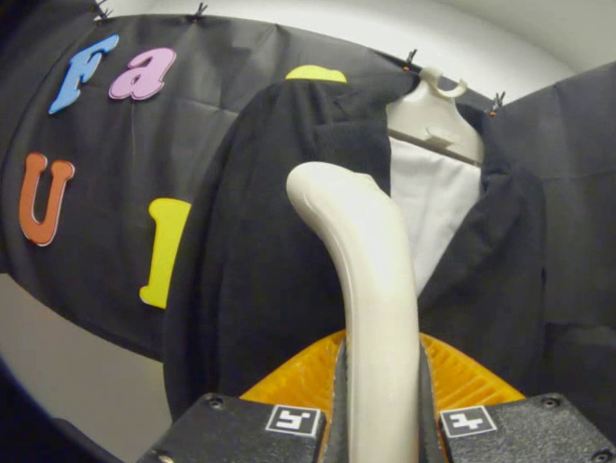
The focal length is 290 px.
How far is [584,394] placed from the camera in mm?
266

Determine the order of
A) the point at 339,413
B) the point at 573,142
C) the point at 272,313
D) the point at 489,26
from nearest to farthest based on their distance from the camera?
1. the point at 339,413
2. the point at 272,313
3. the point at 573,142
4. the point at 489,26

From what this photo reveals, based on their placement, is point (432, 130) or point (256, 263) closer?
point (256, 263)

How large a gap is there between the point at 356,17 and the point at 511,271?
5.882 feet

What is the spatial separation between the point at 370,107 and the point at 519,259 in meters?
0.243

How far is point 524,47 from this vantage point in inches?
54.20

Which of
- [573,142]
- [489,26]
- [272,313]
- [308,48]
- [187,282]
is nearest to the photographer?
[272,313]

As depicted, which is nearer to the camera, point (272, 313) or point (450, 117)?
point (272, 313)

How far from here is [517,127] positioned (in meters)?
0.629

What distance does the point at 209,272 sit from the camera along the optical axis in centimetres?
25.6

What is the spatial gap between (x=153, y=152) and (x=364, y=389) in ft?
2.552

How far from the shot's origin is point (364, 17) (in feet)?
4.108

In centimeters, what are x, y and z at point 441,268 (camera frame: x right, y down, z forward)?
(11.2, 3.8, 22.6)

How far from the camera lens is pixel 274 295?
0.758 feet

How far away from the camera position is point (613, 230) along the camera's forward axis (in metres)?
0.313

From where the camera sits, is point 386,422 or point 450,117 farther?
point 450,117

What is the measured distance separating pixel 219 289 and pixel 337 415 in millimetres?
192

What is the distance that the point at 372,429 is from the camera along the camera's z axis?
0.080 meters

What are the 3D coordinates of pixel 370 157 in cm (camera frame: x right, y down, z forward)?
(5.1, -7.3, 23.8)

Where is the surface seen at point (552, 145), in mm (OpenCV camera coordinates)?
(589, -249, 496)

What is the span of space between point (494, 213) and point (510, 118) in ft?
2.356

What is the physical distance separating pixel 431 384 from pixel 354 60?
0.950m

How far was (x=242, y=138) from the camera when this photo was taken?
265 mm
